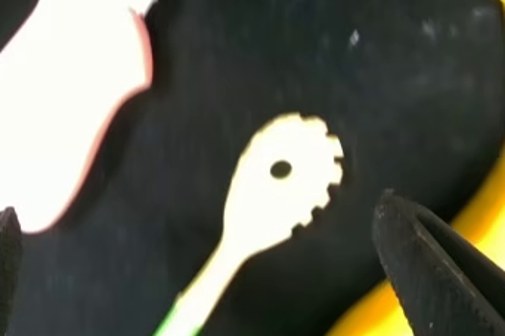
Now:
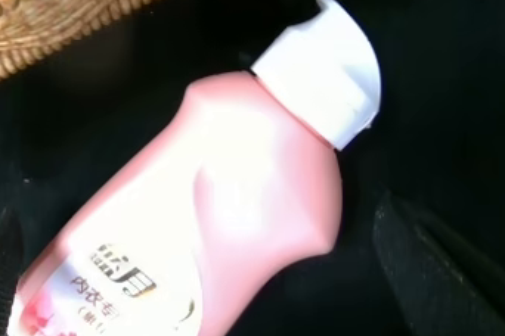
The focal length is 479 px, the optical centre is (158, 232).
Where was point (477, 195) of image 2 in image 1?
[246, 47]
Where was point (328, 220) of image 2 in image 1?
[141, 58]
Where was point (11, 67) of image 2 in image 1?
out of view
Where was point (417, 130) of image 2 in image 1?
[200, 7]
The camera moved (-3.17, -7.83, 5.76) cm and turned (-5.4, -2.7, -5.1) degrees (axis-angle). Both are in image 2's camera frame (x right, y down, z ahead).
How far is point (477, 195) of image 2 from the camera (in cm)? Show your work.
Match in image 1: (246, 47)
Lens distortion: small
With the camera's turn undone = (246, 47) rotated by (5.4, 2.7, 5.1) degrees = (293, 1)
Parallax in y = 1 - 195 = -194 px
Pixels from centre = 1 - 232 = -231 px
Depth = (focal length × move down - pixels from centre × move ahead) / parallax = (479 × (-7.83) - (-231) × 5.76) / (-194) = (-3750.57 - (-1330.56)) / (-194) = -2420.01 / (-194) = 12.5 cm
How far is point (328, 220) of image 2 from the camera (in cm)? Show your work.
Match in image 1: (141, 58)
Lens distortion: small
With the camera's turn undone = (141, 58) rotated by (5.4, 2.7, 5.1) degrees = (182, 5)
Parallax in y = 5 - 220 = -215 px
Pixels from centre = 5 - 232 = -227 px
Depth = (focal length × move down - pixels from centre × move ahead) / parallax = (479 × (-7.83) - (-227) × 5.76) / (-215) = (-3750.57 - (-1307.52)) / (-215) = -2443.05 / (-215) = 11.4 cm
